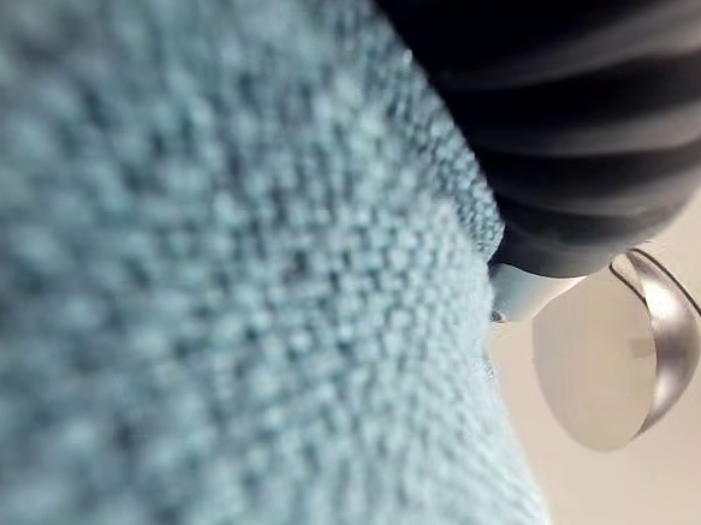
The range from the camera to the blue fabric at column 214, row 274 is 62 millimetres.
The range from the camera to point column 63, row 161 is 55 millimetres.
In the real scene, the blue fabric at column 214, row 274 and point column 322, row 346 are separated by 23 millimetres, point to point.
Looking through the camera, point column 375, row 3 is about 66 millimetres away.
